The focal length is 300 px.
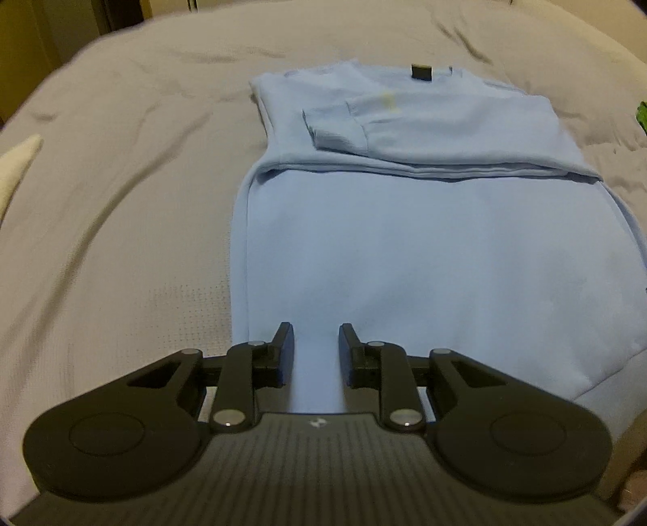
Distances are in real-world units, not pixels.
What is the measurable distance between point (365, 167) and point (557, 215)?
18.9 centimetres

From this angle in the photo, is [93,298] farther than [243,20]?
No

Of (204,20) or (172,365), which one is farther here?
(204,20)

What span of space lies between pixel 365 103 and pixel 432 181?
136mm

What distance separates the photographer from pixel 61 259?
0.650 feet

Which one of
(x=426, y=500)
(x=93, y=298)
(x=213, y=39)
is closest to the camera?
(x=426, y=500)

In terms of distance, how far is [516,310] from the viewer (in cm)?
16.4

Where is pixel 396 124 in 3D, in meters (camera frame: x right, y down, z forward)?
(0.083, -0.146, 0.288)

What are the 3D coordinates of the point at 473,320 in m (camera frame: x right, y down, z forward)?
(0.094, 0.034, 0.162)

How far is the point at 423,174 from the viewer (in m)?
0.250

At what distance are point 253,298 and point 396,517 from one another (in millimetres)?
140

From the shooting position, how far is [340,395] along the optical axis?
0.136m

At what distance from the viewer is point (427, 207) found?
0.221 meters

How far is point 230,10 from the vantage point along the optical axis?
0.658 m

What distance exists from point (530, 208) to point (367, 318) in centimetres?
19.3

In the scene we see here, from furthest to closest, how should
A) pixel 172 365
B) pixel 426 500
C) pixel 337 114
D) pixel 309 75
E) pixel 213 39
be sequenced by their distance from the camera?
pixel 213 39, pixel 309 75, pixel 337 114, pixel 172 365, pixel 426 500

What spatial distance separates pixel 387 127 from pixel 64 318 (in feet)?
1.113

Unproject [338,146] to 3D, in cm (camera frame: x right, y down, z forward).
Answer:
(1.9, -10.2, 25.3)

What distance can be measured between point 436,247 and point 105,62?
0.769 meters

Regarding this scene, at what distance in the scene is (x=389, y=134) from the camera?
0.895ft

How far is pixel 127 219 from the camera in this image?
0.225m

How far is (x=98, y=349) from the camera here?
0.162m

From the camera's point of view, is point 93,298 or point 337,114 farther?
point 337,114
